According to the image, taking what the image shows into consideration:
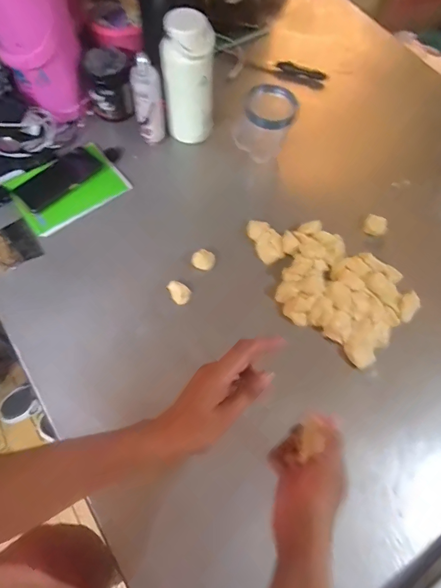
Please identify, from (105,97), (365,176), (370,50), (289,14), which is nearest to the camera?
(105,97)

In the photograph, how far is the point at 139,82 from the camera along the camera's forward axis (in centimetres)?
71.8

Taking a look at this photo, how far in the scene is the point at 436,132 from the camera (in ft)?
2.955

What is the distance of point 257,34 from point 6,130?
698 mm

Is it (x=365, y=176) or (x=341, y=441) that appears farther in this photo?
(x=365, y=176)

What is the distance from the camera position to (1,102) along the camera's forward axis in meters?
0.780

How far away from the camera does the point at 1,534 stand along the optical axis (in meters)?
0.356

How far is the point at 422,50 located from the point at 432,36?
0.360 meters

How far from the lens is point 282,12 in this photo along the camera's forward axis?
1146mm

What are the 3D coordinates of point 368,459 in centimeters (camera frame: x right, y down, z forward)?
(24.1, 27.0, 62.6)

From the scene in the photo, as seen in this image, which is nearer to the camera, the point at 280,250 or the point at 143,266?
the point at 280,250

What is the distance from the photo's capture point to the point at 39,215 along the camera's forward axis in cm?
74.2

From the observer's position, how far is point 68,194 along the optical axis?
760mm

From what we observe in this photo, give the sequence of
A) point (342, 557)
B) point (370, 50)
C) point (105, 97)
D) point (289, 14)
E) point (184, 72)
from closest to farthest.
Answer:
point (342, 557) → point (184, 72) → point (105, 97) → point (370, 50) → point (289, 14)

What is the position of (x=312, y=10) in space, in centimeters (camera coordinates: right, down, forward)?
(27.2, -84.3, 114.2)

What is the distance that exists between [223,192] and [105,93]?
0.324 m

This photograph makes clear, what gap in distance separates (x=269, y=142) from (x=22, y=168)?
509mm

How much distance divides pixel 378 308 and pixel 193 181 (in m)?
0.490

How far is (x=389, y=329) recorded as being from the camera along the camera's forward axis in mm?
688

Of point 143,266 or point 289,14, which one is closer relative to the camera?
point 143,266

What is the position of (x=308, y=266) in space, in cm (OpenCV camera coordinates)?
(16.3, -5.1, 71.4)

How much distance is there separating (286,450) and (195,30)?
66.9 centimetres

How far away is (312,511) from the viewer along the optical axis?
368 millimetres
